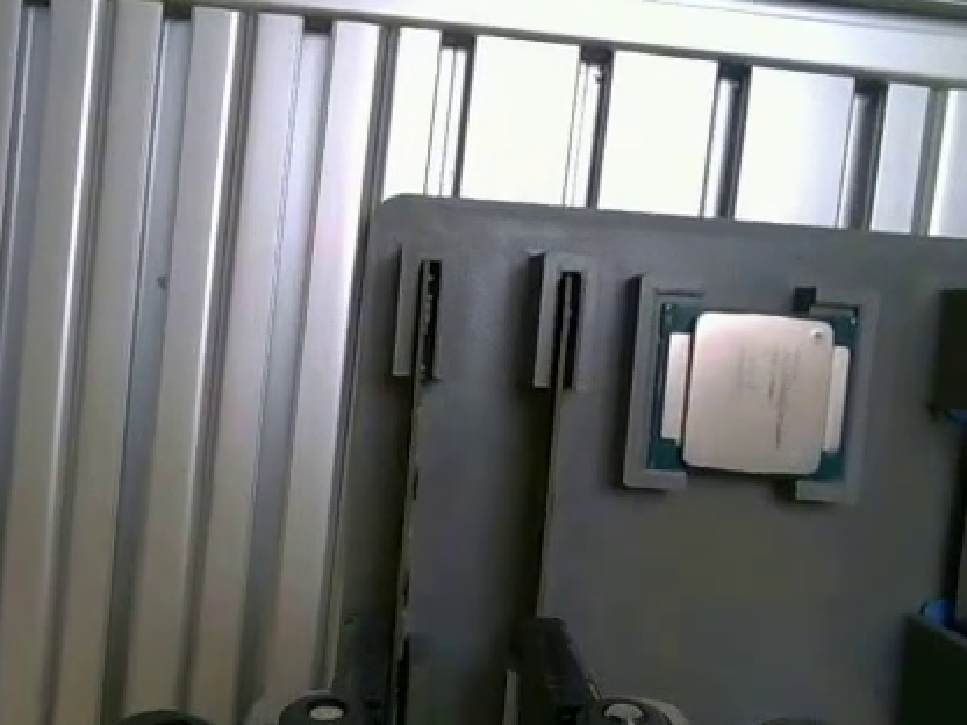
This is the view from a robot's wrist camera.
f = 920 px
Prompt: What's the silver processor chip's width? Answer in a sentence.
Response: The silver processor chip measures 1.6 inches across.

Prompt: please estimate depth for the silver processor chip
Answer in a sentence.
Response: The silver processor chip appears at a camera distance of 9.6 inches.

